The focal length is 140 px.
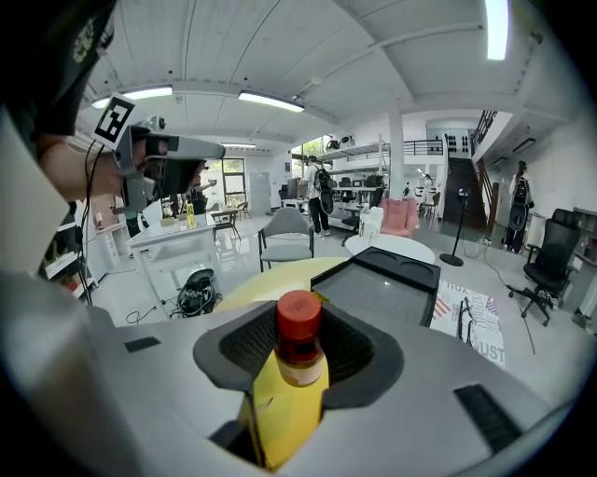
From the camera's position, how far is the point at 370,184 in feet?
8.169

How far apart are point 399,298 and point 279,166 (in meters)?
6.531

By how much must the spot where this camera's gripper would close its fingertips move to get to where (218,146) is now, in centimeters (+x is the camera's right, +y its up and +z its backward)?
(-10.4, 17.4, -5.5)

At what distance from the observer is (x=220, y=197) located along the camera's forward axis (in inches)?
214.66

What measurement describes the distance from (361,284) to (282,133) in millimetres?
5133

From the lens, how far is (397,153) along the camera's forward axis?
2196 millimetres

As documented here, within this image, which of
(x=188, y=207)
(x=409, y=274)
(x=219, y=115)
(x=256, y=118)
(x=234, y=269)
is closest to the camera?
(x=409, y=274)

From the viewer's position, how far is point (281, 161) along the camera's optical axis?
19.132 ft

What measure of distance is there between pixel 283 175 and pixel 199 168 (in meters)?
6.396

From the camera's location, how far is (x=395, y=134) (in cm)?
210.2

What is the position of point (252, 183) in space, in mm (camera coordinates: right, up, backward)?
(-1960, 2090, -5553)

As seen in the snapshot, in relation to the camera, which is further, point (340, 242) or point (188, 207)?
point (340, 242)

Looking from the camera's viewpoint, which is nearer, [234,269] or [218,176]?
[234,269]

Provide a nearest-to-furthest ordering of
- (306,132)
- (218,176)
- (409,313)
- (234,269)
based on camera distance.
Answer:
(409,313) → (234,269) → (306,132) → (218,176)

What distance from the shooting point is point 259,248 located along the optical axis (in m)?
1.285

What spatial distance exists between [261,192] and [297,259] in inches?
208.40

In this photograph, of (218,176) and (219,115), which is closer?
(219,115)

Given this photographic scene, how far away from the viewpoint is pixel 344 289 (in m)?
0.248

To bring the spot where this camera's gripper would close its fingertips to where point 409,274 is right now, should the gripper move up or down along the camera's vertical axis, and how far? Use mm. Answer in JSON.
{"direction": "down", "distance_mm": 33}

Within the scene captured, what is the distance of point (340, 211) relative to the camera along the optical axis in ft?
10.104

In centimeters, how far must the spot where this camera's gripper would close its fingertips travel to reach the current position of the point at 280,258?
105.2

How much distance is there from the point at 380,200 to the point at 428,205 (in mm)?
2711

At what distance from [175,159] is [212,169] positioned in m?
6.468

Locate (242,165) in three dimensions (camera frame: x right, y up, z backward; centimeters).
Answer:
(-239.3, 292.1, -543.6)

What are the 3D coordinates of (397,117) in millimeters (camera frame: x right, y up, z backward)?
(1908, 2264, -1951)

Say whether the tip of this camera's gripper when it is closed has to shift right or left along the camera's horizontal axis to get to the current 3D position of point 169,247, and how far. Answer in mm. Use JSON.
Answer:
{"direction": "left", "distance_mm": 1006}

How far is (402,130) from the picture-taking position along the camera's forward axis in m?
2.053
